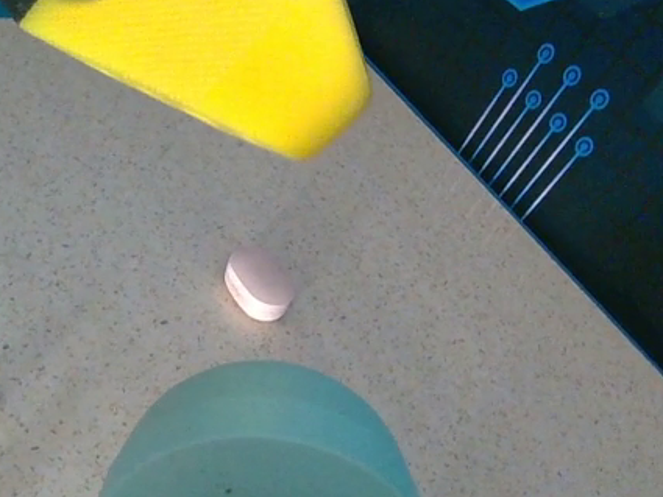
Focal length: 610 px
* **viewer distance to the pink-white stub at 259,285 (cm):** 44.1
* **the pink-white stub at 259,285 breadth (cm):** 4.2
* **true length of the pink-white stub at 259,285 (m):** 0.059
